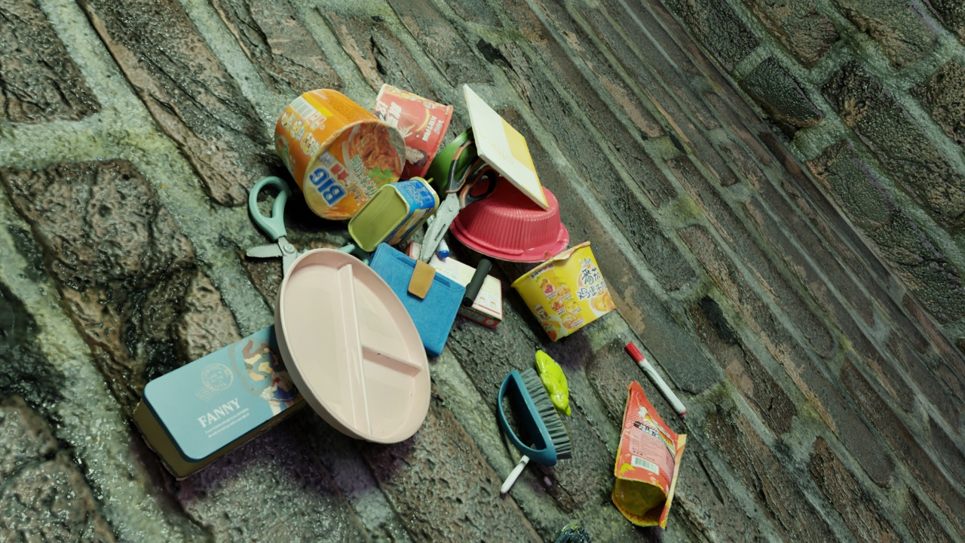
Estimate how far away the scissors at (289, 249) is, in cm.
88.2
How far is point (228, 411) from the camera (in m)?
0.64
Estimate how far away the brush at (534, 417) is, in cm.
89.4
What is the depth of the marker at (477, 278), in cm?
98.6
